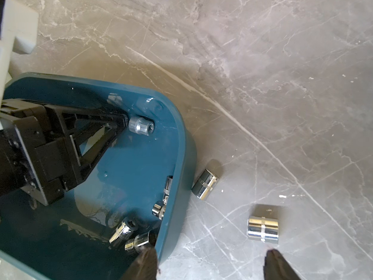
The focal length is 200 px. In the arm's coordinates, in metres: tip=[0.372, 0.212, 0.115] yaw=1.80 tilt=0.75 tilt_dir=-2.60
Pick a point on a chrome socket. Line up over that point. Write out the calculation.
Chrome socket: pixel (141, 126)
Where the gripper would land: (236, 229)
Error right in the picture ≈ -0.101 m
Error up in the picture ≈ 0.101 m
Picture right, in the arm's axes = (cos(yaw), sin(yaw)) = (cos(1.80), sin(1.80)) = (-0.227, 0.974)
Picture up, in the arm's axes = (-sin(yaw), cos(yaw)) = (-0.974, -0.227)
Move = error right * picture right + error up * picture up = -0.101 * (-0.227, 0.974) + 0.101 * (-0.974, -0.227) = (-0.075, -0.121) m
Goal = tip + move = (0.372, 0.212) + (-0.075, -0.121) = (0.297, 0.091) m
Length of the move = sqrt((-0.075)^2 + (-0.121)^2) = 0.142 m
Lined up already (within 0.02 m)? 0.142 >= 0.02, so no
